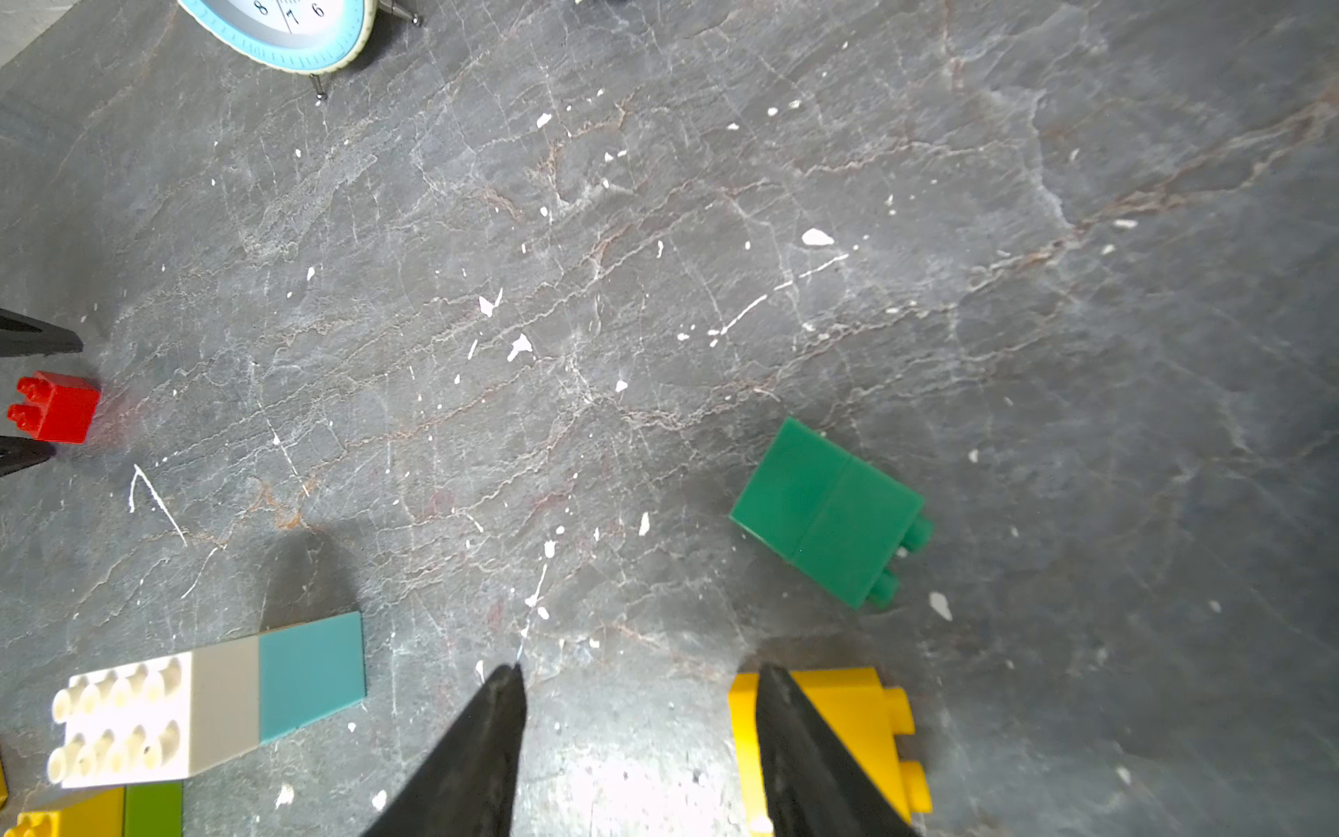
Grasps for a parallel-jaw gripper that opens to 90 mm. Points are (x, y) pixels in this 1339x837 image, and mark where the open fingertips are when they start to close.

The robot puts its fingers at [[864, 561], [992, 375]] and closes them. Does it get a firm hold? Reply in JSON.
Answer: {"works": false, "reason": "finger_hits_object"}

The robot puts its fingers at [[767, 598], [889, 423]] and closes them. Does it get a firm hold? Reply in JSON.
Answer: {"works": true}

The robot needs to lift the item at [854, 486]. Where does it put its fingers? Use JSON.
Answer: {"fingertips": [[778, 598], [882, 427]]}

